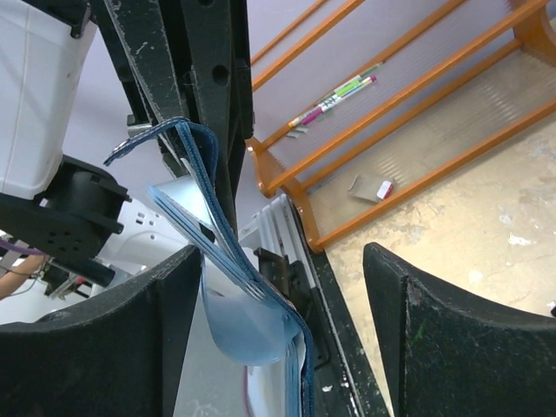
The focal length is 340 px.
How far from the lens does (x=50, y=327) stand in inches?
2.44

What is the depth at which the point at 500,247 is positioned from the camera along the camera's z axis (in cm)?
44.2

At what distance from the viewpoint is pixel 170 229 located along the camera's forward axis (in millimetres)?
414

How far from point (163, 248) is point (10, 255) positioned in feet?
2.972

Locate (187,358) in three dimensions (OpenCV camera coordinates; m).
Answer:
(-0.197, 0.297, 0.692)

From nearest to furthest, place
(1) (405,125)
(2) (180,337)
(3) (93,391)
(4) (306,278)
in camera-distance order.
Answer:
(3) (93,391), (2) (180,337), (4) (306,278), (1) (405,125)

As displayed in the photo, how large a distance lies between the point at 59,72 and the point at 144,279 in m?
0.226

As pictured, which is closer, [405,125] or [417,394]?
[417,394]

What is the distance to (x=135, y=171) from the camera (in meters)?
0.679

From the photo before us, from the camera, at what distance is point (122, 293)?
0.302 feet

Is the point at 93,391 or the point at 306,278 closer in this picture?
the point at 93,391

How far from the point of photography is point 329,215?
26.33 inches

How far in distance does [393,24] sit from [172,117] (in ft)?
1.772

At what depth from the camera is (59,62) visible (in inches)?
9.49

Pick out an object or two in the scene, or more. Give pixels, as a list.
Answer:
- pale blue-grey inner leaves (239, 321)

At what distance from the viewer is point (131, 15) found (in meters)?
0.138

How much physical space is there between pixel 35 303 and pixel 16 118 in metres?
2.754

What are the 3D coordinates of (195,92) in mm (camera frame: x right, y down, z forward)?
(-41, -56, 158)
